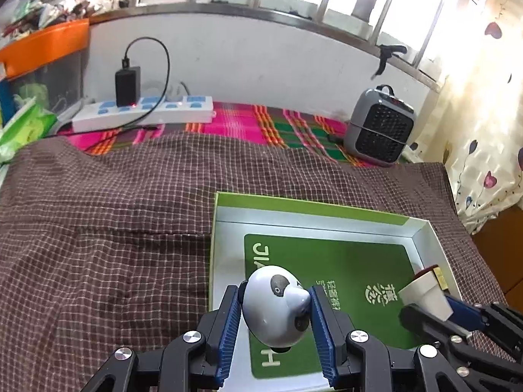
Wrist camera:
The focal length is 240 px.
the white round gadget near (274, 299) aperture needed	3.8 centimetres
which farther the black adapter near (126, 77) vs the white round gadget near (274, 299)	the black adapter
